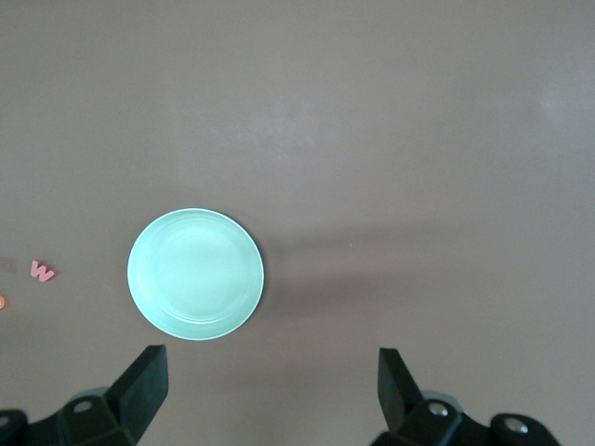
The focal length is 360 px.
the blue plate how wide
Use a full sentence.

The width across the blue plate works out to 198 millimetres.

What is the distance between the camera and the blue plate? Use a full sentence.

The range from the camera to the blue plate is 543 millimetres.

